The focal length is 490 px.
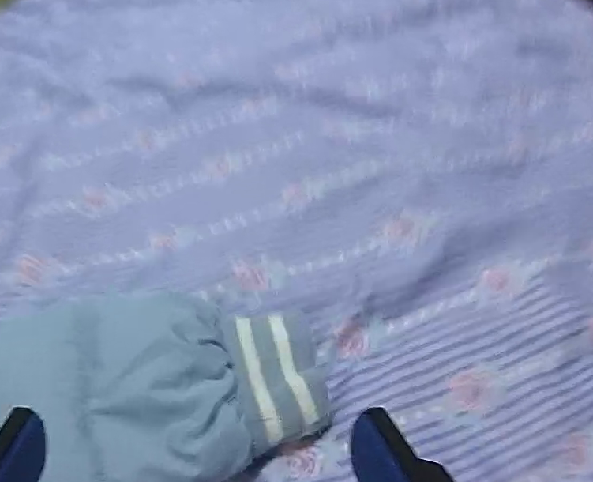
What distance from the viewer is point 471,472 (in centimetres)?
19.7

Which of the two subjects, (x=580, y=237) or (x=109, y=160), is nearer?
(x=580, y=237)

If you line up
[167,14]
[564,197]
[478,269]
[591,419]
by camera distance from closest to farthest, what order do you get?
1. [591,419]
2. [478,269]
3. [564,197]
4. [167,14]

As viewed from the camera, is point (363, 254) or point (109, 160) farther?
point (109, 160)

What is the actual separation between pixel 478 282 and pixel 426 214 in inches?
2.11

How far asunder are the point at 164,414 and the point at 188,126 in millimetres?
234

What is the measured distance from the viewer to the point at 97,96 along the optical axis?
1.330ft

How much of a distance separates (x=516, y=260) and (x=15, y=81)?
53.8cm

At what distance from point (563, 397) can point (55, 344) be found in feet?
0.863

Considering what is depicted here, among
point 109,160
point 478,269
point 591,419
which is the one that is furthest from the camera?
point 109,160

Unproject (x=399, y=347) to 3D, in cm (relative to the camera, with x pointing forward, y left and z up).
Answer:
(24.2, -5.4, -5.3)

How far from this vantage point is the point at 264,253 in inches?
11.15

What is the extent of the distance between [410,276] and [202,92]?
233mm

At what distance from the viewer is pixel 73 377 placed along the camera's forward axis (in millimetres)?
211

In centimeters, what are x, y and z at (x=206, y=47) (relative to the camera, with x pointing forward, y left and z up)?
(44.8, 8.1, 19.2)

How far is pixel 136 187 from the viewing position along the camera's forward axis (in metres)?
0.329

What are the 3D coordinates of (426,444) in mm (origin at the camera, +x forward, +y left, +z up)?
(208, -64, -92)

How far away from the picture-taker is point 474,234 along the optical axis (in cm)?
28.1

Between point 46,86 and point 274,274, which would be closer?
point 274,274

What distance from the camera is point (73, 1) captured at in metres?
0.650

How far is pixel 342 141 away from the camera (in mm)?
341

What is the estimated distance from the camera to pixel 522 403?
0.215 m

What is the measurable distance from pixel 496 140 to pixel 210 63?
0.254m
